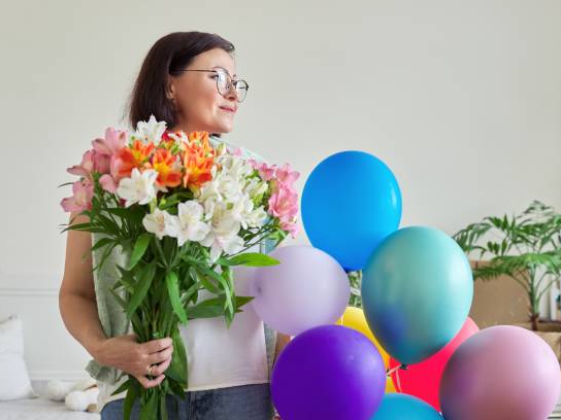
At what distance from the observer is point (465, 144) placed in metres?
3.48

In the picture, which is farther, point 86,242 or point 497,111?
point 497,111

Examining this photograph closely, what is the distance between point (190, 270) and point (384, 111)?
102 inches

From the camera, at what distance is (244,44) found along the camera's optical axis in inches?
133

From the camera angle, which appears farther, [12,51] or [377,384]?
[12,51]

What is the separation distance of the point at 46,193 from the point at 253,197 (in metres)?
2.50

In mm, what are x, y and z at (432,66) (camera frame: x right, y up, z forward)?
(763, 722, 3475)

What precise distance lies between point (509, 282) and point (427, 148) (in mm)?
772

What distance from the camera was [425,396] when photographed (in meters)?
1.39

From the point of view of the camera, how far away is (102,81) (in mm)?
3314

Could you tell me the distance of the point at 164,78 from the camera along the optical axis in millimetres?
1378

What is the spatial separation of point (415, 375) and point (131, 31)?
8.14 ft

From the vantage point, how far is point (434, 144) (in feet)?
11.4

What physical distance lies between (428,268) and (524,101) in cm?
263

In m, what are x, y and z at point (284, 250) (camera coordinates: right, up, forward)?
(0.01, -0.07, 1.25)

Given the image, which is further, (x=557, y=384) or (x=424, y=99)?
(x=424, y=99)

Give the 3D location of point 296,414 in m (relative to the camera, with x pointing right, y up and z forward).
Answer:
(0.03, -0.33, 1.11)

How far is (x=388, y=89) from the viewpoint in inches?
136

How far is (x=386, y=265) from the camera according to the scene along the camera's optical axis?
121 cm

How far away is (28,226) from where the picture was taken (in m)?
3.28

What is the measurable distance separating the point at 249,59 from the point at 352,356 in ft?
8.15
